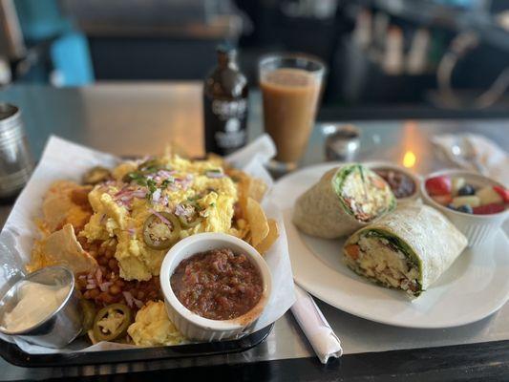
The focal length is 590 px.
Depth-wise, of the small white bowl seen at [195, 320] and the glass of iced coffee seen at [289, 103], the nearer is the small white bowl.
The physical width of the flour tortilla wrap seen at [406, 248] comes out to 8 cm.
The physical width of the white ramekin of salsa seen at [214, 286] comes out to 9 cm.
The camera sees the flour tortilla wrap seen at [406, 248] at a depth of 51 cm.
